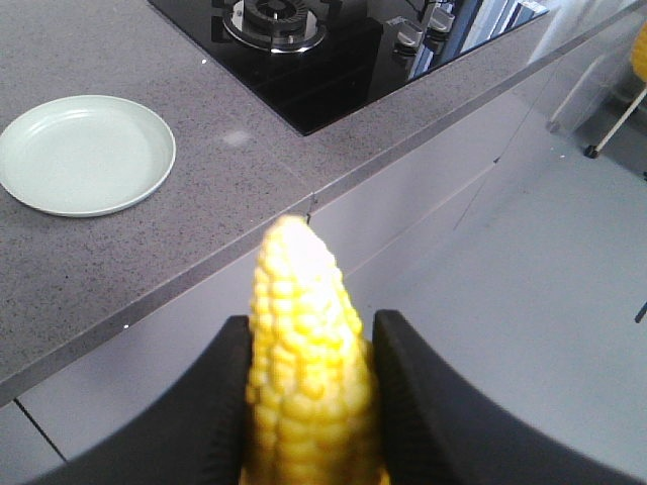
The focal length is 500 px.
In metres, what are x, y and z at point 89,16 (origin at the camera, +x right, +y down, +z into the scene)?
(-0.360, -0.327, 0.811)

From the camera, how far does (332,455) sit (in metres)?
0.09

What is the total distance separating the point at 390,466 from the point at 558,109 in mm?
1585

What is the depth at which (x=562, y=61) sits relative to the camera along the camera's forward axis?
1.11 metres

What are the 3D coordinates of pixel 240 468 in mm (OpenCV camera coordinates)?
(-14, 48, 96)

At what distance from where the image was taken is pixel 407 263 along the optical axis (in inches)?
57.06

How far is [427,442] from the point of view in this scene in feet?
0.23

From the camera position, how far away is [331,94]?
30.81 inches

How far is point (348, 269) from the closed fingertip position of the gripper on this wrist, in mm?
912

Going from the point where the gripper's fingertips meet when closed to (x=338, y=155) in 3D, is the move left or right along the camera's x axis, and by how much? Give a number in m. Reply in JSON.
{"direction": "right", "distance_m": 0.035}

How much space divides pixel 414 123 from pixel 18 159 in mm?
540

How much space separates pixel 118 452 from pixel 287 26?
0.84 meters

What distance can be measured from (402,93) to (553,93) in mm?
660

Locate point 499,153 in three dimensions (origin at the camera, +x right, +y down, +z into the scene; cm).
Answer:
(49.0, -17.5, 131.7)

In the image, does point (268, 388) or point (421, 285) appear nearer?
point (268, 388)

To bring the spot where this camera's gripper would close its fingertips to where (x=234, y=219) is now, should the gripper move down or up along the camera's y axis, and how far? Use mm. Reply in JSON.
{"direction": "up", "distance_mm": 30}

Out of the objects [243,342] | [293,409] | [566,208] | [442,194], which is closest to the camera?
[293,409]

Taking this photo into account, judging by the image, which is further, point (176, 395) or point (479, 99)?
point (479, 99)

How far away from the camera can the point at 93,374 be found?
0.56m

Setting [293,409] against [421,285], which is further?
[421,285]

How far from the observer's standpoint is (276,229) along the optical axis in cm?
11.2

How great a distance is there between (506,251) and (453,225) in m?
0.35

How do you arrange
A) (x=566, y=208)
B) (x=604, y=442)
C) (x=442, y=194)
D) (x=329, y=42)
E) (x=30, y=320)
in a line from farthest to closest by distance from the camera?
(x=566, y=208) > (x=604, y=442) > (x=442, y=194) > (x=329, y=42) > (x=30, y=320)

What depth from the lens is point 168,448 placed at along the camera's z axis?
67mm

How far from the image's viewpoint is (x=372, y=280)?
49.90 inches

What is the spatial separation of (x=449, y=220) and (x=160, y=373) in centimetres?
99.6

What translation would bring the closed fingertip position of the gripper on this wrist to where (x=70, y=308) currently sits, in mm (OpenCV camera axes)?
(-241, 58, 379)
